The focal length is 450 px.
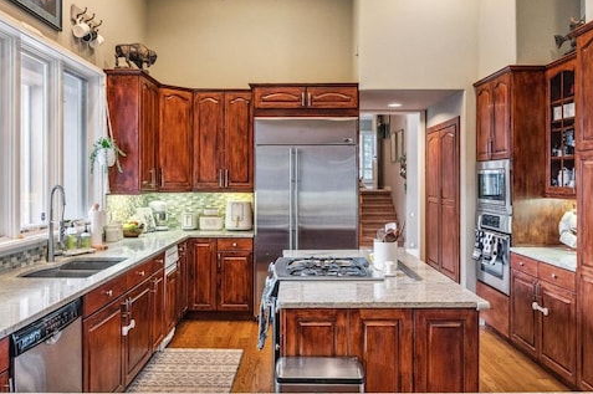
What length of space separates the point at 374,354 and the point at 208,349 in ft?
7.43

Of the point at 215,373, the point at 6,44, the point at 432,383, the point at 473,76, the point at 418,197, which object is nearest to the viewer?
the point at 432,383

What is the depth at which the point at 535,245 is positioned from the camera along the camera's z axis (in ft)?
13.0

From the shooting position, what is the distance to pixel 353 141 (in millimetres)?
4816

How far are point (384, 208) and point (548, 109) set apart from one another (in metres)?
7.28

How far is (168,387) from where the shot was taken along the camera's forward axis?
330 centimetres

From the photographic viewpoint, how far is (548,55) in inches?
158

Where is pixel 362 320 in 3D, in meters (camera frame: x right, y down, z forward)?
(0.32, 0.61, 2.22)

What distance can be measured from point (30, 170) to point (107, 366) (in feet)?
5.24

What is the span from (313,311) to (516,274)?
2.39 m

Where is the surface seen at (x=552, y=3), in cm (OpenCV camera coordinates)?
(235, -178, 402)

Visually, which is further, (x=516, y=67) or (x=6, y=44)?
(x=516, y=67)

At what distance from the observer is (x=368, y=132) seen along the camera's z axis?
1439 centimetres

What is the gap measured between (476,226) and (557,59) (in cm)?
173

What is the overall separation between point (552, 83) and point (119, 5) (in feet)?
13.9

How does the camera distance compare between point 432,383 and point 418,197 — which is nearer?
point 432,383

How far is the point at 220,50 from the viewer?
5.47m

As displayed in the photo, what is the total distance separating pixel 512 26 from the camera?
4.01m

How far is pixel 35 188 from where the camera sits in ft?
11.0

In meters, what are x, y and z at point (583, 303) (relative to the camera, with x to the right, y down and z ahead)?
(1.84, 0.68, 2.88)

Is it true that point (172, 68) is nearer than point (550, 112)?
No

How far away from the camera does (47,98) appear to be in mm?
3502

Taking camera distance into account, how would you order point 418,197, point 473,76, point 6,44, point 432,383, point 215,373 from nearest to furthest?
point 432,383 → point 6,44 → point 215,373 → point 473,76 → point 418,197
